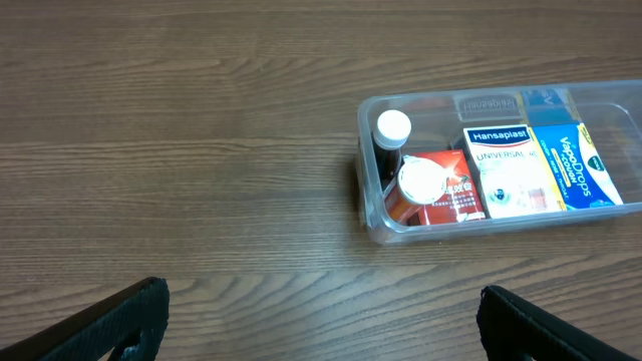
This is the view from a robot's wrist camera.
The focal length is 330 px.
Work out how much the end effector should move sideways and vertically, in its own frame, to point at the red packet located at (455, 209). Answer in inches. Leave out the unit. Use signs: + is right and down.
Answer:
[5.4, 4.0]
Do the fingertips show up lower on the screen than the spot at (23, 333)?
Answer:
no
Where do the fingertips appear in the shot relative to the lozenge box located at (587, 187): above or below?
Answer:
below
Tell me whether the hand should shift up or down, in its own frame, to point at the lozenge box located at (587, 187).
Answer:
down
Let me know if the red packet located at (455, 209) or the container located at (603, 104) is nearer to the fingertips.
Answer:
red packet
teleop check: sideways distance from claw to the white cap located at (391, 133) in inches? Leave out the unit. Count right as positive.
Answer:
2.3
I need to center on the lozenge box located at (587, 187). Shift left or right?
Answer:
right
